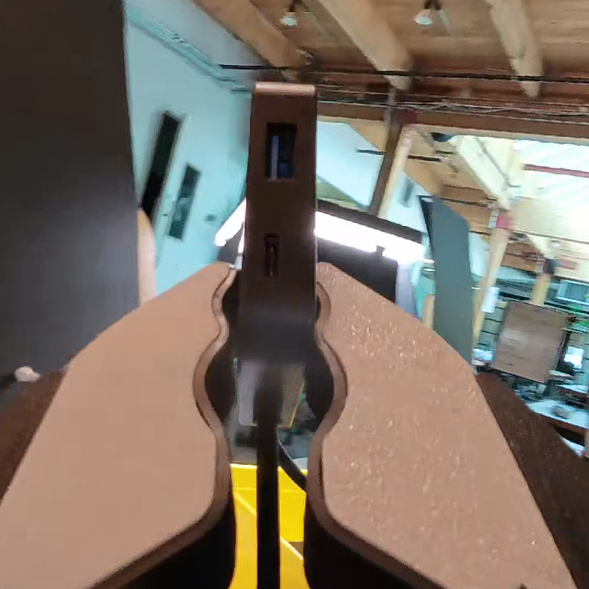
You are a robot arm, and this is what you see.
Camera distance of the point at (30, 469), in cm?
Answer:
The point at (30, 469) sits about 7.5 cm away.
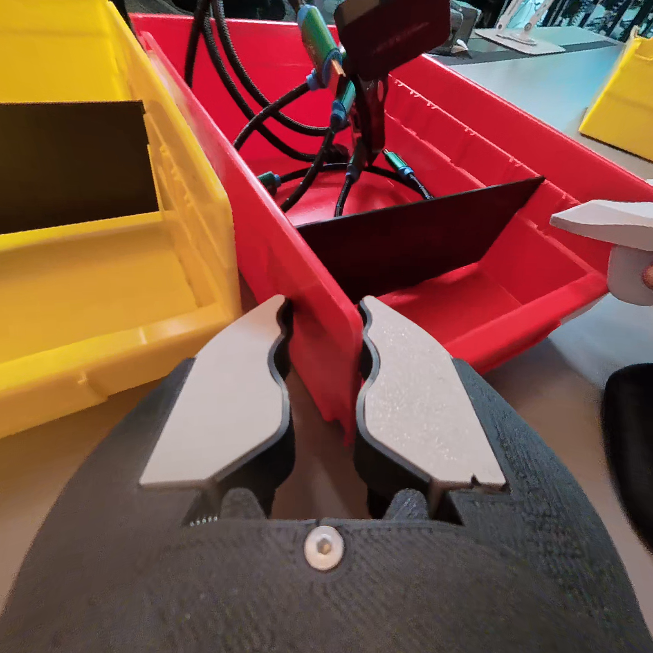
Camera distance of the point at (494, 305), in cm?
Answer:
The point at (494, 305) sits about 24.3 cm away.
